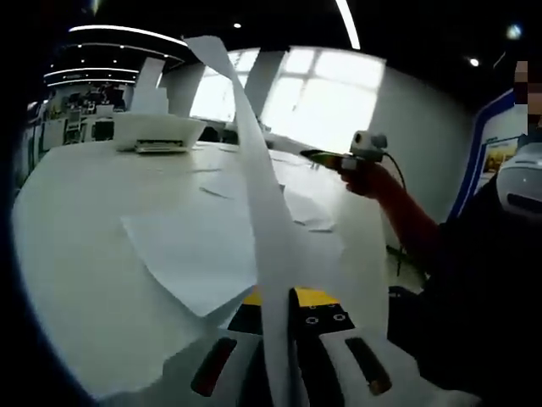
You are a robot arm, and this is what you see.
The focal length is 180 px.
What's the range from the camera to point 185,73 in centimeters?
359.6 centimetres
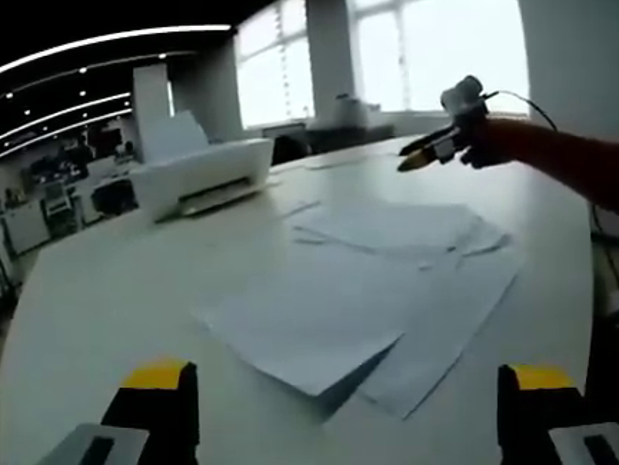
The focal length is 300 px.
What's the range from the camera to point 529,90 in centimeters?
164.8 centimetres
